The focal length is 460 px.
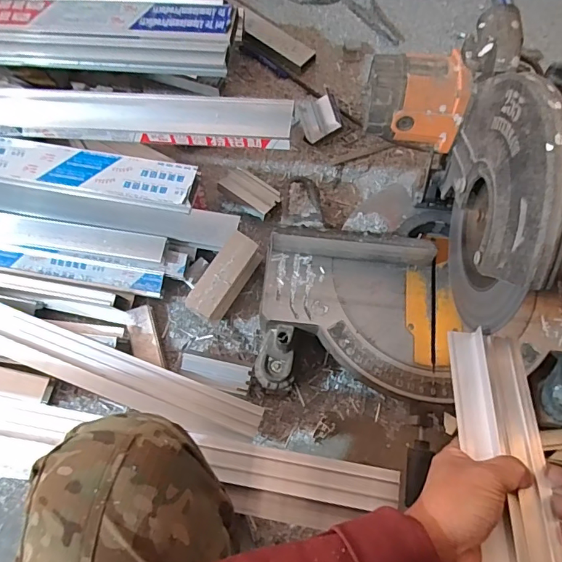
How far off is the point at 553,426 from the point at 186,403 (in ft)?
1.801

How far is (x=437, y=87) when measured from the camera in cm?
53.3

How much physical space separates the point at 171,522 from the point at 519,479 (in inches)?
10.28

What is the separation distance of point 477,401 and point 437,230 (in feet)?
1.037

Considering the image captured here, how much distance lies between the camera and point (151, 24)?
28.46 inches

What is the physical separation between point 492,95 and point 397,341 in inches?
12.91

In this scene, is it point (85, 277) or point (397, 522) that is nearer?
point (397, 522)

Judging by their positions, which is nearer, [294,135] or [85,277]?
[85,277]

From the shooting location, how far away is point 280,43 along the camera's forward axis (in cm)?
93.5

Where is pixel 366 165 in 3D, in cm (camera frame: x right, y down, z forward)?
(16.2, -22.0, 87.5)

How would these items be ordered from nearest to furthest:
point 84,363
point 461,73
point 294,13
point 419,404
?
point 461,73 < point 419,404 < point 84,363 < point 294,13

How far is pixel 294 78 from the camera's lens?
3.070 ft

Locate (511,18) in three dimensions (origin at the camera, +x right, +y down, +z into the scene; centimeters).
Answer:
(23.8, -27.1, 47.2)

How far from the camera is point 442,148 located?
58.8 centimetres

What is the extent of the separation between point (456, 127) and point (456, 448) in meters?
0.371

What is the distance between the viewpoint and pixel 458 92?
1.735ft

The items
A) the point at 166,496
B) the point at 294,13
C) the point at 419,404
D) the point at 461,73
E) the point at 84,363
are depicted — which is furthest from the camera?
the point at 294,13

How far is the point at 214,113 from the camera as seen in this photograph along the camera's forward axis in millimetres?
616

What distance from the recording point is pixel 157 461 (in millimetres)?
334

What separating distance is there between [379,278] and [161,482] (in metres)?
0.443

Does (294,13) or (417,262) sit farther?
(294,13)

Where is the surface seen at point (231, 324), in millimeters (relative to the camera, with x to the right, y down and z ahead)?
(-84, 73, 782)

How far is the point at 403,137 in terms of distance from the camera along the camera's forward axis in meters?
0.578
